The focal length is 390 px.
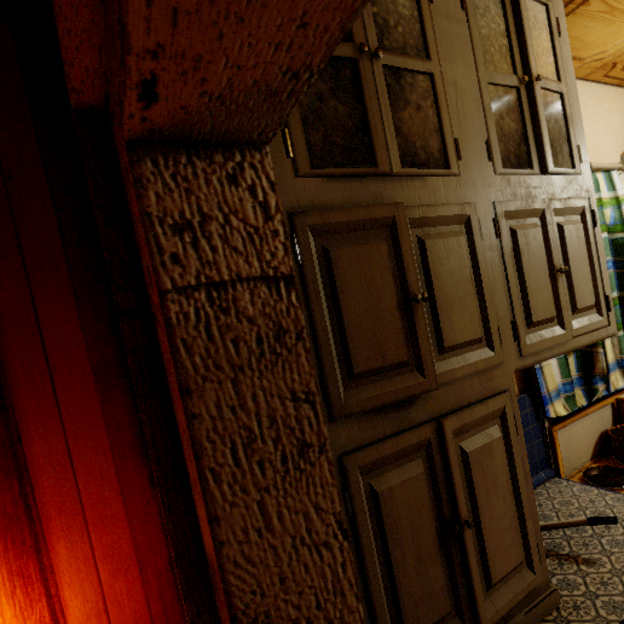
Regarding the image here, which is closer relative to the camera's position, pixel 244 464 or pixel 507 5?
pixel 244 464

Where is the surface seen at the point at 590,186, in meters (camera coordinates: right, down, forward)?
(1.02, -0.45, 1.46)

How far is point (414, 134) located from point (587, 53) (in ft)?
6.07

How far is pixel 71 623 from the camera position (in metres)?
0.99

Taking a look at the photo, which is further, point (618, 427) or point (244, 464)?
point (618, 427)

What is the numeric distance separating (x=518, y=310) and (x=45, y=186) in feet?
4.66

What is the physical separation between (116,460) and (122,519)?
17 centimetres

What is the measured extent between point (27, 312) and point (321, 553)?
98cm

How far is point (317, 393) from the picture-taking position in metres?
0.66

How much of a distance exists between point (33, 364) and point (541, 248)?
1.55m

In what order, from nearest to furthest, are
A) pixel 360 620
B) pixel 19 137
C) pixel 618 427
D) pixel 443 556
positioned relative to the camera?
pixel 360 620 < pixel 443 556 < pixel 19 137 < pixel 618 427

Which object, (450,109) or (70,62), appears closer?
(70,62)

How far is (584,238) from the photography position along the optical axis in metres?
1.41

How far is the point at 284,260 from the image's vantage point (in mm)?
665

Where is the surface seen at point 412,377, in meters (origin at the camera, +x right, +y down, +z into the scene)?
(0.25, 0.17, 0.95)

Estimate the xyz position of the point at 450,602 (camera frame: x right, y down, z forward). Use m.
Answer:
(0.37, 0.77, 0.96)

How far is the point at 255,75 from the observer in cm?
50

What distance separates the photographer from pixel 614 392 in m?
2.38

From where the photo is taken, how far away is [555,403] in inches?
75.6

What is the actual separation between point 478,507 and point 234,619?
73 cm

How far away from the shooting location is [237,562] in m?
0.57

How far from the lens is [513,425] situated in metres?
1.12

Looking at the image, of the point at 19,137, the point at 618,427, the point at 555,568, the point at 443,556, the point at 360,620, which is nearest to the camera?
the point at 360,620
